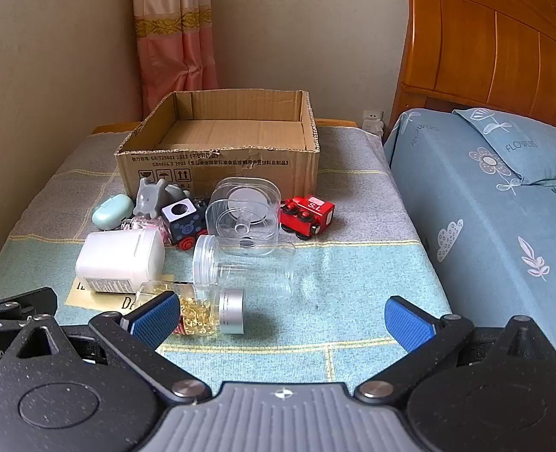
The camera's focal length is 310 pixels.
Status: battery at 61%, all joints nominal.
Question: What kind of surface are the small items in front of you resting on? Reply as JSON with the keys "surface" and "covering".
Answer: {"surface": "table", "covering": "striped cloth"}

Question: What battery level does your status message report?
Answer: 61%

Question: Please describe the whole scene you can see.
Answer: A table covered with a striped cloth holds an open, empty cardboard box at the back, with a cluster of clear and white containers and small colourful toy-like items in front of it. A blue-grey padded seat with a leaf pattern and a wooden frame stands to the right, and a pinkish-red curtain hangs behind. My black gripper parts with blue pads show along the bottom of the view.

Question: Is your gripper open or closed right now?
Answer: It's open.

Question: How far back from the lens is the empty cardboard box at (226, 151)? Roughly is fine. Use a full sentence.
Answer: The camera sees the empty cardboard box at (226, 151) at a depth of 35 cm.

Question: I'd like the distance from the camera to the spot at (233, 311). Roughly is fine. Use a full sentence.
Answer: The spot at (233, 311) is at a depth of 24 cm.

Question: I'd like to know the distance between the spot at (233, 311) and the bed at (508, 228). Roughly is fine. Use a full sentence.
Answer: The spot at (233, 311) and the bed at (508, 228) are 62 cm apart.

